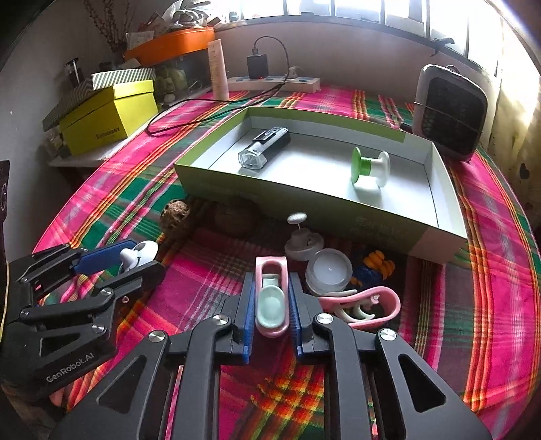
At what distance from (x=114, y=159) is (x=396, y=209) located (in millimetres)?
419

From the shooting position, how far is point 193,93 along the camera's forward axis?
0.488 meters

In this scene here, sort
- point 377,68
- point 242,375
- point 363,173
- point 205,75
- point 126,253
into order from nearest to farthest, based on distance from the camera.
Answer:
point 242,375
point 126,253
point 363,173
point 377,68
point 205,75

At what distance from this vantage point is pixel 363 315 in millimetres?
98

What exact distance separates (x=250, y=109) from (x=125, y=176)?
0.195 meters

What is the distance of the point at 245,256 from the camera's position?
144mm

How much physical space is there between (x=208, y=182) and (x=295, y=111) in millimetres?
147

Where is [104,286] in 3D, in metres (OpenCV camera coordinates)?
(-0.096, 0.034, 0.090)

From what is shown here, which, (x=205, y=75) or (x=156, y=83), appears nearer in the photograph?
(x=156, y=83)

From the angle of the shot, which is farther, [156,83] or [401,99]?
[156,83]

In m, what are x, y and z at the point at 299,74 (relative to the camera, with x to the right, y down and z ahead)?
(0.080, -0.391, 0.426)

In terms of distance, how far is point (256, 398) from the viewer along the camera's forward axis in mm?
85

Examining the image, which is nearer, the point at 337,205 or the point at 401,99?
the point at 337,205

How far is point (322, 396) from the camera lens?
8.2cm

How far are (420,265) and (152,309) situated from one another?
19.7 centimetres

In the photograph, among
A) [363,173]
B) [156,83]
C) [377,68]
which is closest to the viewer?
[363,173]

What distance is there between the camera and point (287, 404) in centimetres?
8.1

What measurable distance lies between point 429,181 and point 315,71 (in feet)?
1.605

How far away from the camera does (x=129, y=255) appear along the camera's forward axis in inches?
4.75

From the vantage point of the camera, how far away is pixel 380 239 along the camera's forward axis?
0.130 m

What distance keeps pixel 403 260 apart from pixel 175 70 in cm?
65.2

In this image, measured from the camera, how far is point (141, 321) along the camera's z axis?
0.115 metres

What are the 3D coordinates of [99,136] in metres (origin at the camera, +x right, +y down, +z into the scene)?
(-0.393, -0.210, 0.331)
